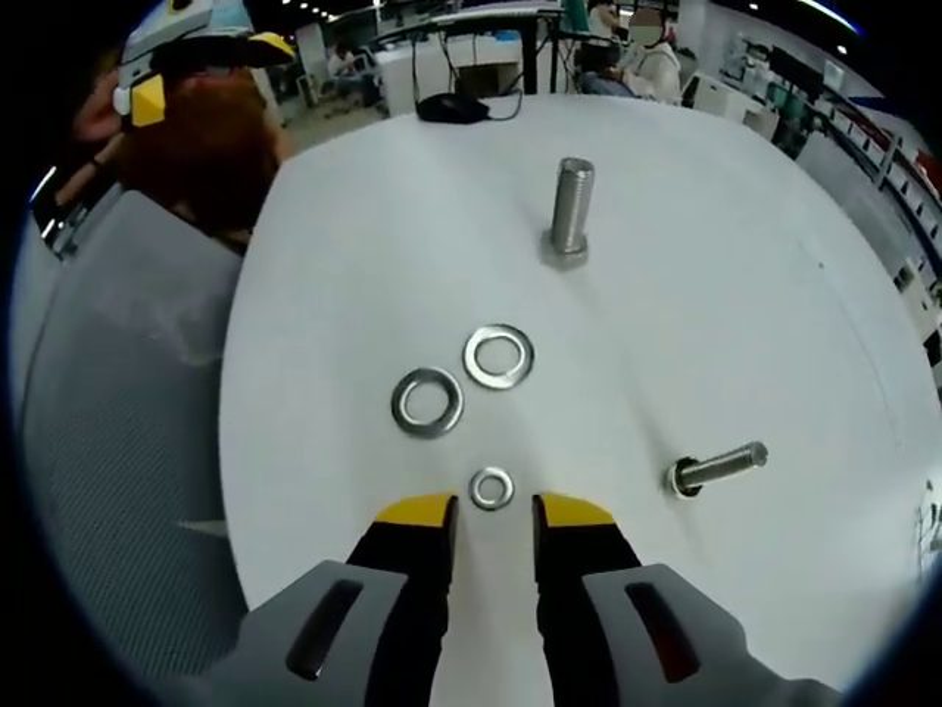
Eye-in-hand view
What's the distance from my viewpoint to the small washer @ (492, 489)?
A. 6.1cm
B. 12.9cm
B
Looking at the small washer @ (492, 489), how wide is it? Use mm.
20mm
